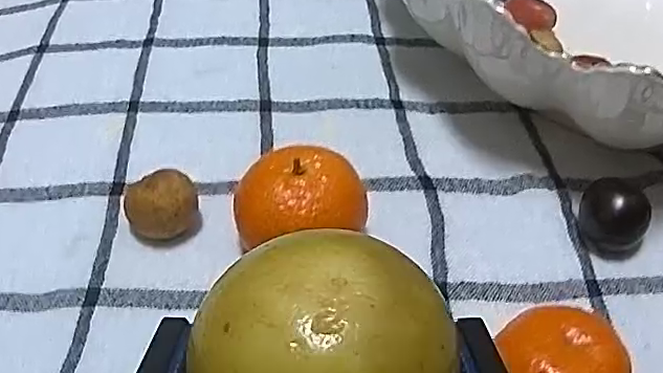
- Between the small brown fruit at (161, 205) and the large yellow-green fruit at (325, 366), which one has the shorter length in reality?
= small brown fruit
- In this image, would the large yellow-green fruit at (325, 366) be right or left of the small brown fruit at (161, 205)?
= right
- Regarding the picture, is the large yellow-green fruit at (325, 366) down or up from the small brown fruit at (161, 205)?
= down
